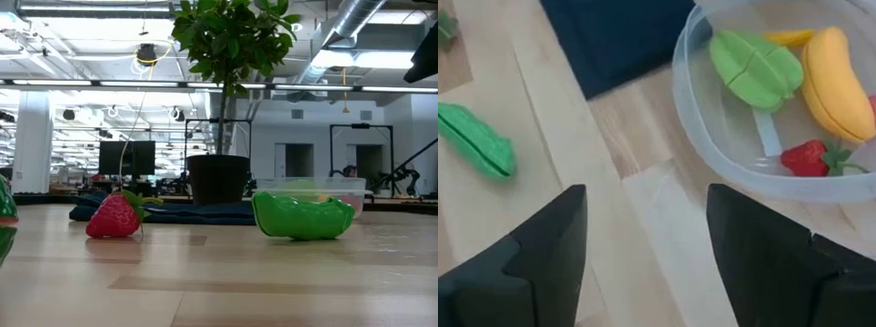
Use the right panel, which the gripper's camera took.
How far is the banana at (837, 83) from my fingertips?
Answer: 23.0 centimeters
